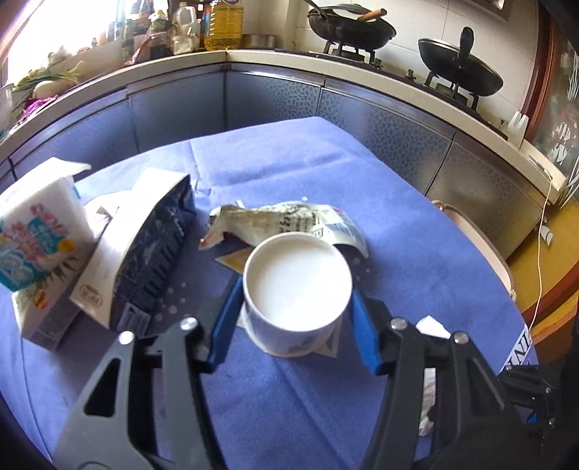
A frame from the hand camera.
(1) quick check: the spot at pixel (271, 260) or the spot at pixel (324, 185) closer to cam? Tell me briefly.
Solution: The spot at pixel (271, 260).
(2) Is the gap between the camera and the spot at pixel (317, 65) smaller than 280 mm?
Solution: No
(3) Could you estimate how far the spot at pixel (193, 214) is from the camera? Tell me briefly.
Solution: Maybe 174 mm.
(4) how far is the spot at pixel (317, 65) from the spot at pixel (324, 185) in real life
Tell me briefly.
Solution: Roughly 458 mm.
